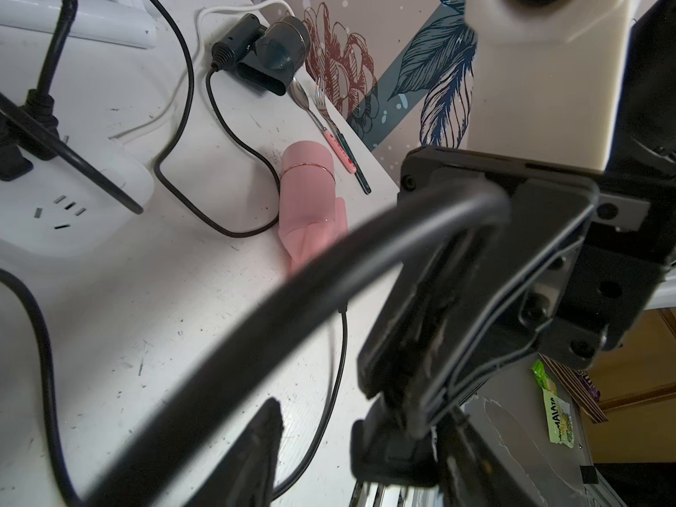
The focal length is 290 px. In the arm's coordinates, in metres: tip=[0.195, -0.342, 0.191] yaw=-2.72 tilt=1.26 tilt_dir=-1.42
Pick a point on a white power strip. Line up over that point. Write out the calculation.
White power strip: pixel (48, 213)
Spot straight below the gripper: (356, 408)
Gap right in the image: about -0.136 m
Gap up in the image: about 0.108 m
Image right, in the arm's axes = (cos(yaw), sin(yaw)) = (cos(-2.72), sin(-2.72)) = (-0.912, -0.409)
Image up, in the arm's axes = (-sin(yaw), cos(yaw)) = (0.409, -0.912)
Move = gap right * image right + gap up * image up = -0.136 * (-0.912, -0.409) + 0.108 * (0.409, -0.912) = (0.168, -0.043) m
New position = tip + move = (0.195, -0.342) + (0.168, -0.043) = (0.363, -0.385) m
Distance to move = sqrt(0.168^2 + (-0.043)^2) = 0.173 m
Lined up before the move (within 0.02 m)? 0.173 >= 0.02, so no
